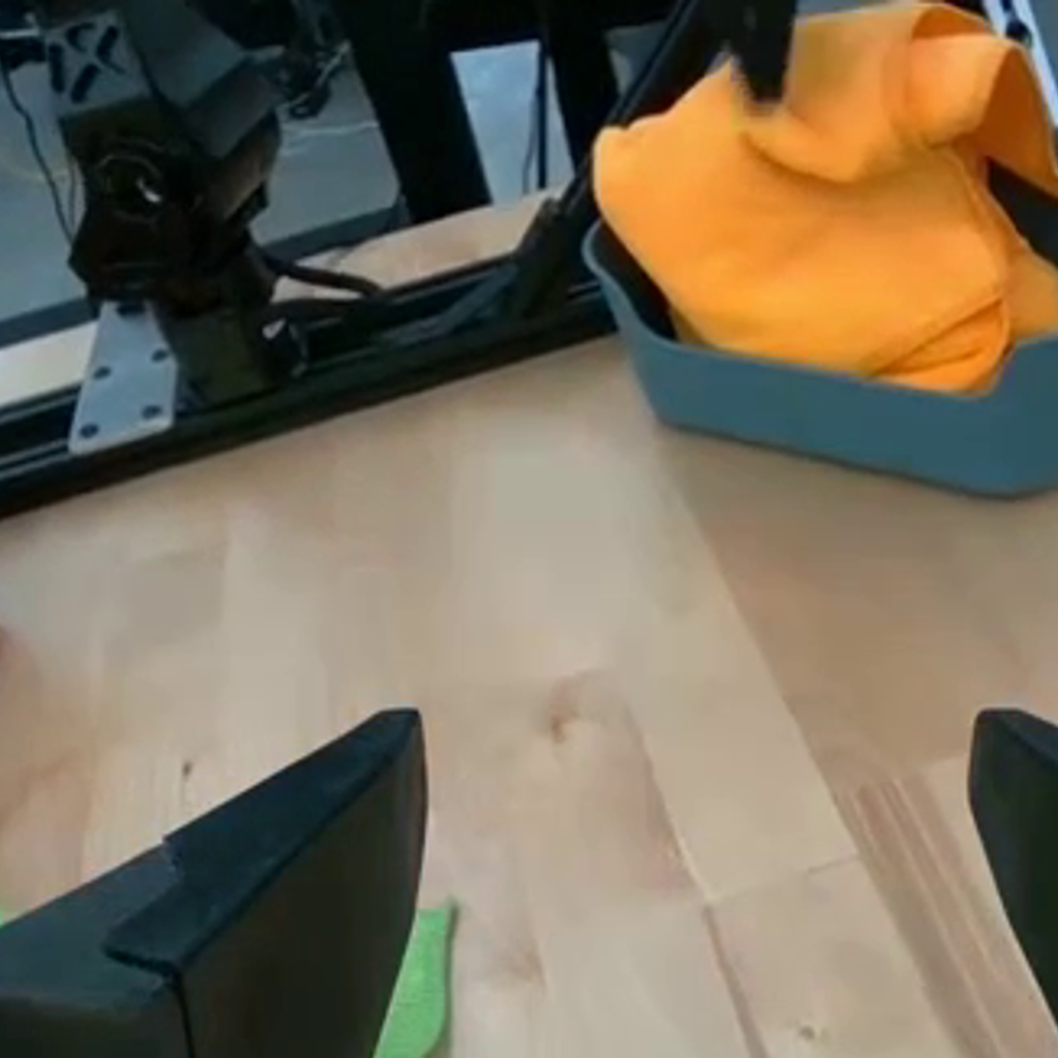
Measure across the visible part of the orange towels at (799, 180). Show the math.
Real span ≈ 14.7 cm
Endpoints: (592, 158), (998, 203)
Span in pixels = √((998 - 592)² + (203 - 158)²) = 408 px
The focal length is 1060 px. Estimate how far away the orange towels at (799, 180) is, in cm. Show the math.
Distance from the camera = focal length × real span / span in pixels = 1060 × 14.7 / 408 = 38.2 cm
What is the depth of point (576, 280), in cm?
50.8
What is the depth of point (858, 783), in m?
0.309
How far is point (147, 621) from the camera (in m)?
0.424
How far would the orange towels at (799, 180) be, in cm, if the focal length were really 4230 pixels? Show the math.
Distance from the camera = focal length × real span / span in pixels = 4230 × 14.7 / 408 = 152.4 cm
